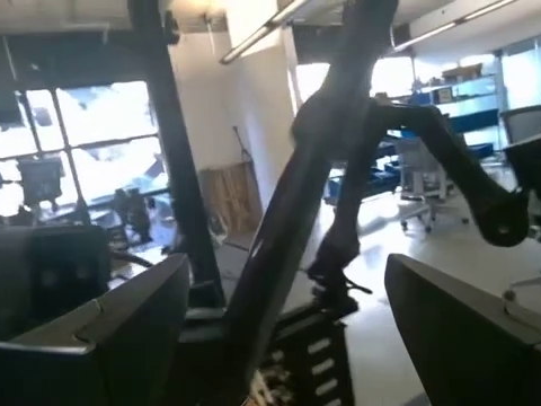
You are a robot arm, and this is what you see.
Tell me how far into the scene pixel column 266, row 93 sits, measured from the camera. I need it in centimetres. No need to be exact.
440
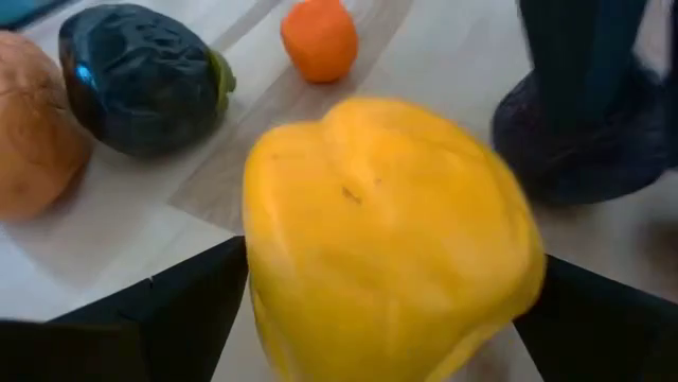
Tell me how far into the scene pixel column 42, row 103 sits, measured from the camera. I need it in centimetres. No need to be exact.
12
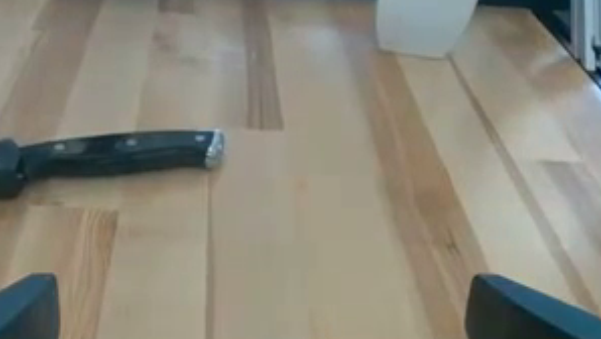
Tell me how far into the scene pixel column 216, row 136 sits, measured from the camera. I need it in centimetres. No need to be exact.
35
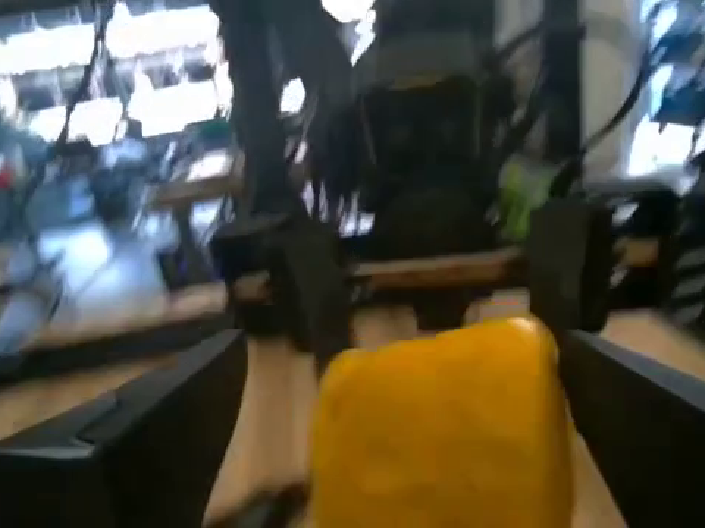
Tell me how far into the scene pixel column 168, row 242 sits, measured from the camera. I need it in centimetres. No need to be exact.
241
